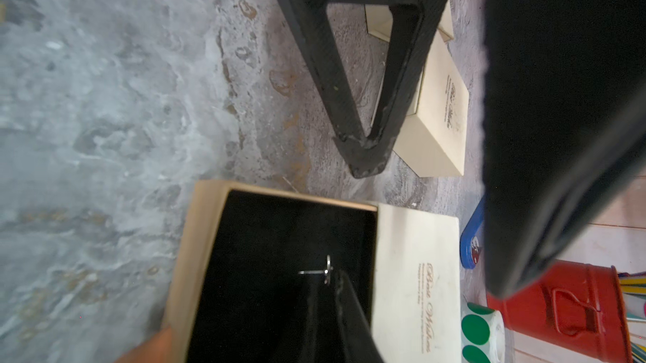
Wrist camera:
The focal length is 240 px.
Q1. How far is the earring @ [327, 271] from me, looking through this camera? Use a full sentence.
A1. Relative to the camera, the earring @ [327, 271] sits at a depth of 9.8 cm.

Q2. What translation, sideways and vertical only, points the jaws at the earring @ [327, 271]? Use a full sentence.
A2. To aim the arm at the earring @ [327, 271], jog it 0.1 cm to the left and 0.3 cm up.

